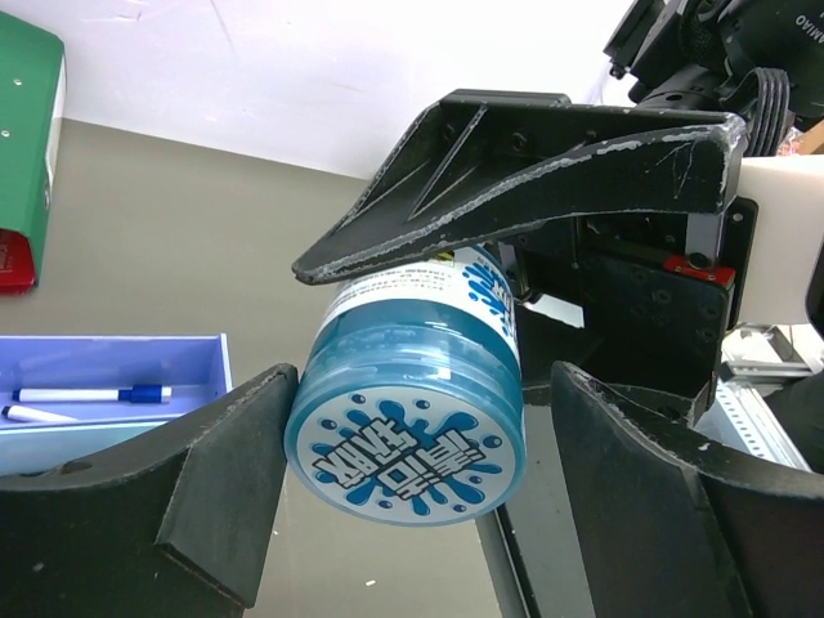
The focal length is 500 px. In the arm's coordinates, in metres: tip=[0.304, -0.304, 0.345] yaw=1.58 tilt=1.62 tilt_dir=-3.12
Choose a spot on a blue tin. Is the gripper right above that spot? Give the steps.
Blue tin: at (404, 430)
Spot straight below the gripper: (267, 611)
Error right in the image ≈ -0.007 m (as if seen from straight overhead; perspective puts the point's pixel right of the landing spot)
Error up in the image ≈ -0.025 m (as if seen from straight overhead; perspective puts the point's pixel above the landing spot)
Image right, in the arm's axes = (cos(yaw), sin(yaw)) = (cos(1.58), sin(1.58)) = (-0.009, 1.000)
Image up, in the arm's axes = (-sin(yaw), cos(yaw)) = (-1.000, -0.009)
Move = error right × image right + error up × image up = -0.007 × (-0.009, 1.000) + (-0.025) × (-1.000, -0.009) = (0.025, -0.007) m
New position = tip + move = (0.304, -0.304) + (0.025, -0.007) = (0.329, -0.311) m
Distance to move = √(0.025² + (-0.007)²) = 0.026 m
Lined up (within 0.02 m)? 0.026 ≥ 0.02, so no
